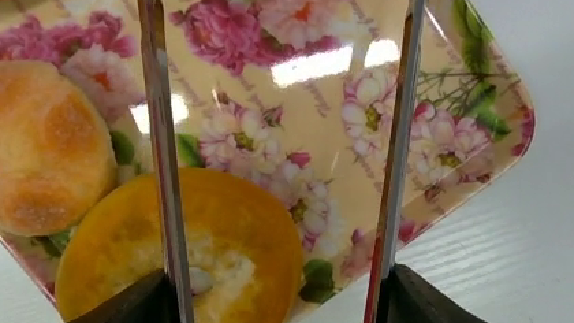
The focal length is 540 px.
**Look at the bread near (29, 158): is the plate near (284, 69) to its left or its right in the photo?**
right

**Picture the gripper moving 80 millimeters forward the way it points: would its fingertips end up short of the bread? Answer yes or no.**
no

